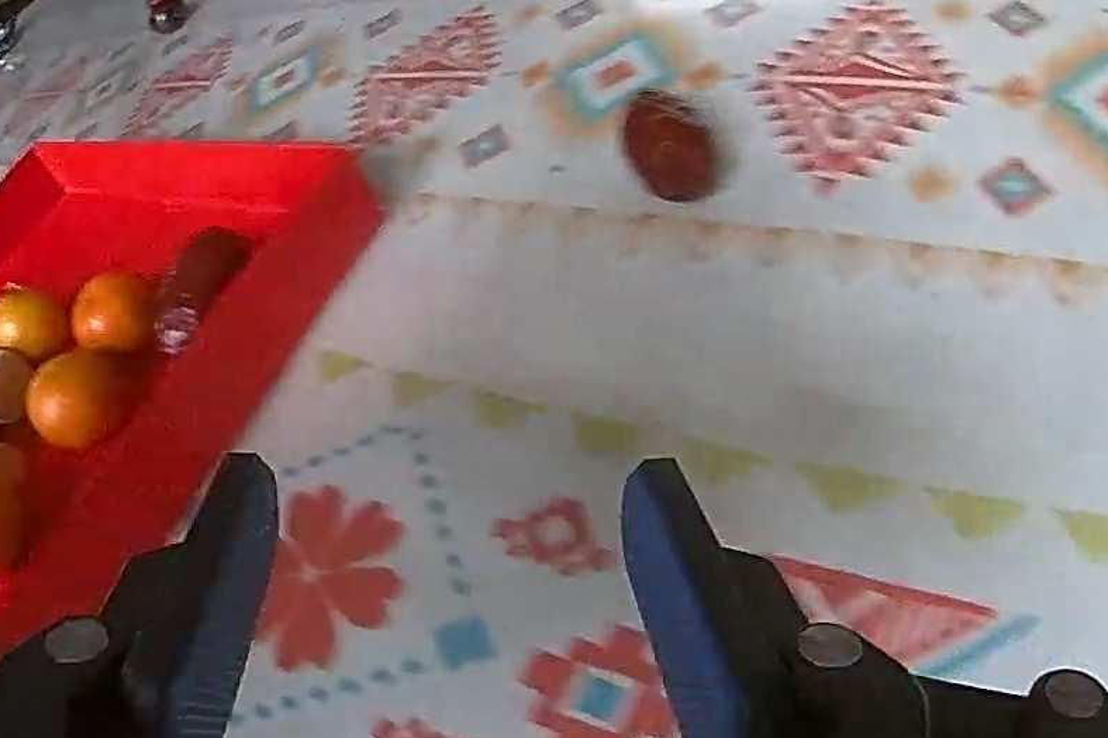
(1) How much jaw opening does the dark round fruit located at [665, 140] require? Reply in plain English.
Solution: A gripper closing on the dark round fruit located at [665, 140] needs an opening of about 0.025 m.
(2) Determine whether the small orange located at [23, 319] or the dark round fruit located at [665, 140] is closer to the camera. Reply in plain English.
Solution: Of the small orange located at [23, 319] and the dark round fruit located at [665, 140], the lower depth value goes to the dark round fruit.
(3) Judging from the image, how far is the dark round fruit located at [665, 140] from the small orange located at [23, 319]? Reply in plain English.
Solution: Taking depth into account, the dark round fruit located at [665, 140] and the small orange located at [23, 319] are 0.244 m apart.
